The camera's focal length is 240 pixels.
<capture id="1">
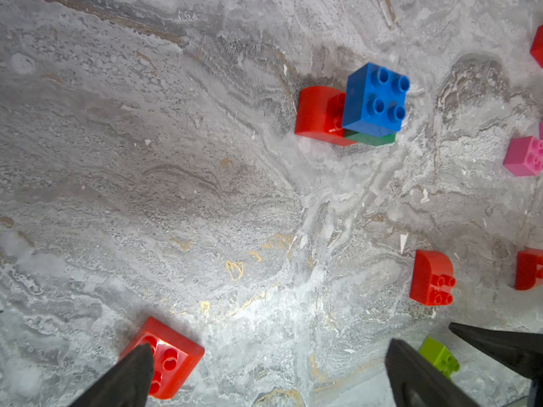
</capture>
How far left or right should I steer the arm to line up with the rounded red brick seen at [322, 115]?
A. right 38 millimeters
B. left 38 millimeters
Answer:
A. right 38 millimeters
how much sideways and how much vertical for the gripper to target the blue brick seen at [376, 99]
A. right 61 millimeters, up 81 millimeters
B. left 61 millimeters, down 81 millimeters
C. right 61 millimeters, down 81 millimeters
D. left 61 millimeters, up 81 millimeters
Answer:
A. right 61 millimeters, up 81 millimeters
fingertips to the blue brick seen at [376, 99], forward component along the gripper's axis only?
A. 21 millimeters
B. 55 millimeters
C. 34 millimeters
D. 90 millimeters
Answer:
D. 90 millimeters
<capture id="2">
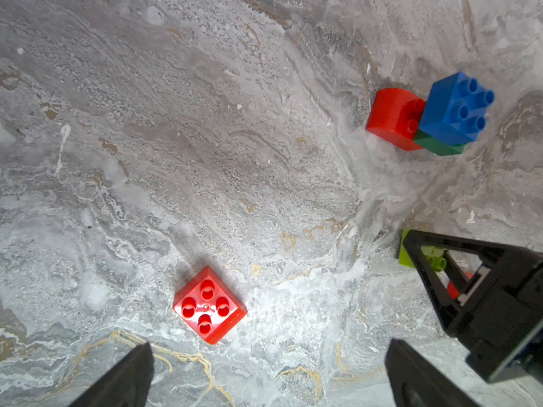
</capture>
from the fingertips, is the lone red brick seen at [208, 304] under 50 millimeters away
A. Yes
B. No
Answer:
B. No
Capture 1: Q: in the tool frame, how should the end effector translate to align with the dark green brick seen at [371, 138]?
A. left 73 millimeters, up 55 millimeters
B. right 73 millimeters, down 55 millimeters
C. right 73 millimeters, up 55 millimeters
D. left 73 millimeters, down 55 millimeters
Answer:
C. right 73 millimeters, up 55 millimeters
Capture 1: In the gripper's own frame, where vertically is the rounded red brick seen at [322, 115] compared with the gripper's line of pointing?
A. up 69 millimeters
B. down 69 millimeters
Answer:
A. up 69 millimeters
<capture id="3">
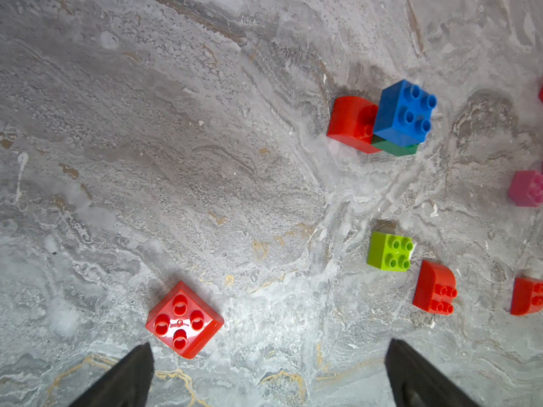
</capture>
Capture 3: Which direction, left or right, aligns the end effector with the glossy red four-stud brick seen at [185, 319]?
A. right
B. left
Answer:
B. left
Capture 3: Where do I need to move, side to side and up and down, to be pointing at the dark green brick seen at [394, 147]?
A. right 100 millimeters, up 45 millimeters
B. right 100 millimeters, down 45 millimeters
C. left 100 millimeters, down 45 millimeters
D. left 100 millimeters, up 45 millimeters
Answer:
A. right 100 millimeters, up 45 millimeters
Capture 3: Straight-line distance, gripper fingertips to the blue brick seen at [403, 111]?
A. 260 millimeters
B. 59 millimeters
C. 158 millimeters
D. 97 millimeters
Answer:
C. 158 millimeters
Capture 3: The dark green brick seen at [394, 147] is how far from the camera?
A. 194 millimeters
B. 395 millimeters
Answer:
A. 194 millimeters
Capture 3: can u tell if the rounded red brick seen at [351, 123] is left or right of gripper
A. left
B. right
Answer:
B. right
